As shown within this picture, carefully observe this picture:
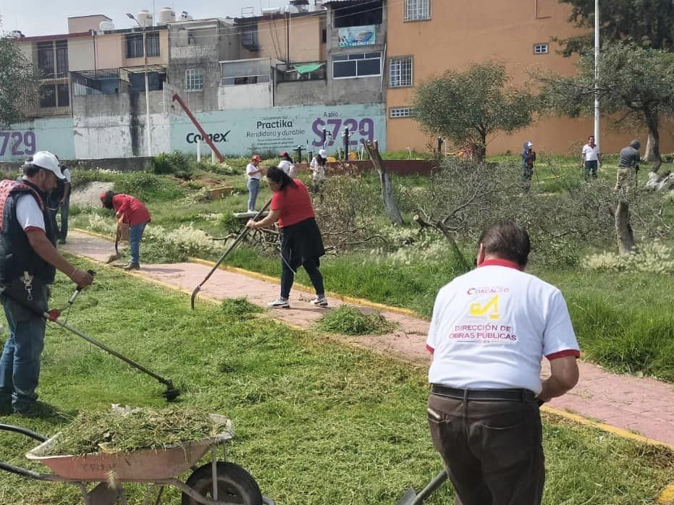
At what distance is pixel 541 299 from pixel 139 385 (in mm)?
4137

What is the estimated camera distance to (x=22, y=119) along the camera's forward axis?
20.2 meters

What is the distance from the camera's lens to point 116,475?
11.9 ft

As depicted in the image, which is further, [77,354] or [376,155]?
[376,155]

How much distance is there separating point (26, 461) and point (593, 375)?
4.48 meters

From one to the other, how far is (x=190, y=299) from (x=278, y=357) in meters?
3.05

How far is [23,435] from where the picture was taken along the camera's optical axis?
16.7 feet

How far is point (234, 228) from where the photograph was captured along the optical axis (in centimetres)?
1576

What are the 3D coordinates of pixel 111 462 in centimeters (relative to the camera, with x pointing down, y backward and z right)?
(95, -362, -102)

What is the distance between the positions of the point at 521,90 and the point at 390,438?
117 ft

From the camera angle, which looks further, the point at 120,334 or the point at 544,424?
the point at 120,334

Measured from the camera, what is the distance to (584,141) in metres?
39.3

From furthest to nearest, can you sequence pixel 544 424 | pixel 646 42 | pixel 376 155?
pixel 646 42 → pixel 376 155 → pixel 544 424

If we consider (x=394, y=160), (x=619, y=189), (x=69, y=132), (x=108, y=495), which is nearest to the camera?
(x=108, y=495)

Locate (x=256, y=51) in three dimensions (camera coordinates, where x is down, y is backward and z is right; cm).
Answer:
(-1170, -4706, -468)

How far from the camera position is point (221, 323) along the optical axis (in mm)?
8420

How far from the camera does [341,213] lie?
14.0 m

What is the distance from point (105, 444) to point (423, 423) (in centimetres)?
237

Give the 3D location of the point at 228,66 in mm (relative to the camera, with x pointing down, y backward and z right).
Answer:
(-10456, -45371, -6106)

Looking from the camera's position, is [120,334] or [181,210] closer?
[120,334]

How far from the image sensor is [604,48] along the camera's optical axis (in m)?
32.9

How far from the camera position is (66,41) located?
4931 cm

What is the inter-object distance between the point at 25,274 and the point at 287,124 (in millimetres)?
38767
